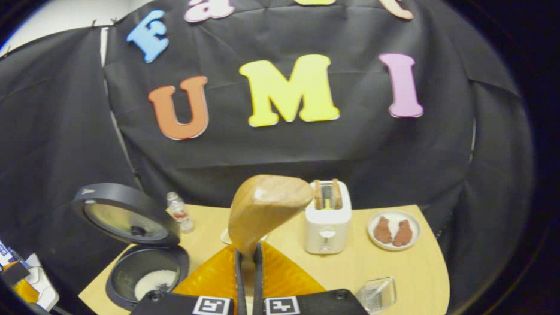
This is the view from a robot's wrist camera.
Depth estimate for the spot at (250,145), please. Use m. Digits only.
0.805

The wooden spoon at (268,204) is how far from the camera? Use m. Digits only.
0.086

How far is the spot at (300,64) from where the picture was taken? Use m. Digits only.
0.688

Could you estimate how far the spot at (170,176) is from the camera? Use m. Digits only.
0.845

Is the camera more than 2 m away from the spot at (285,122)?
Nope

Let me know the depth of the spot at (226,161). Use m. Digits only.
0.823

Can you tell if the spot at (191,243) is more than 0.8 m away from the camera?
Nope

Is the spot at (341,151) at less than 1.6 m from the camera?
Yep

